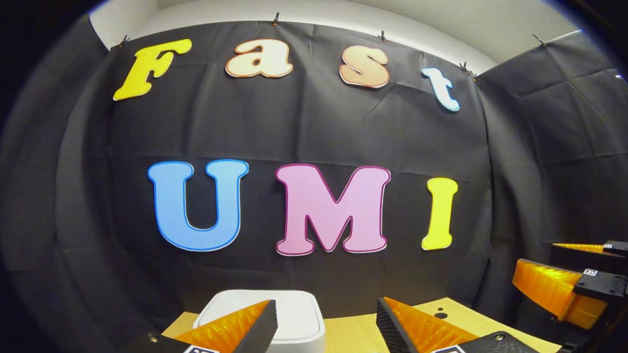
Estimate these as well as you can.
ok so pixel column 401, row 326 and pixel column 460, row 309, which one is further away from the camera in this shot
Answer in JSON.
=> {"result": "pixel column 460, row 309"}
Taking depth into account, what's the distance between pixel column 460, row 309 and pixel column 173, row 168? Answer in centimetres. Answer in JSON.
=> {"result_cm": 120.5}
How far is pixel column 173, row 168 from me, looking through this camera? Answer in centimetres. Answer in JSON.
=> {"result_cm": 60.3}
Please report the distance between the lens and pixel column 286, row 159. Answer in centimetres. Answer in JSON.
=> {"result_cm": 67.8}
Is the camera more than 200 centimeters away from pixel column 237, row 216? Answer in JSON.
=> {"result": false}
